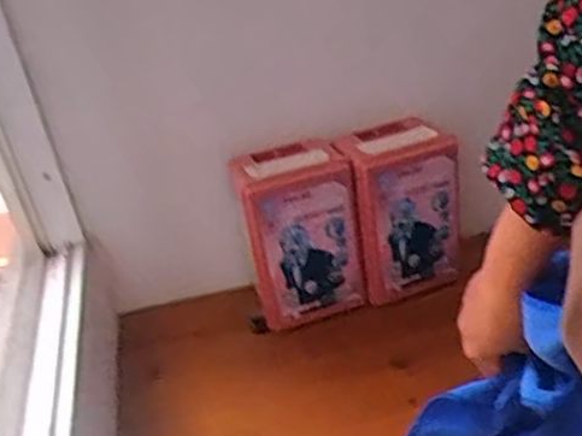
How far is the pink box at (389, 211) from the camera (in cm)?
96.0
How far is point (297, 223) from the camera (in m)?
0.88
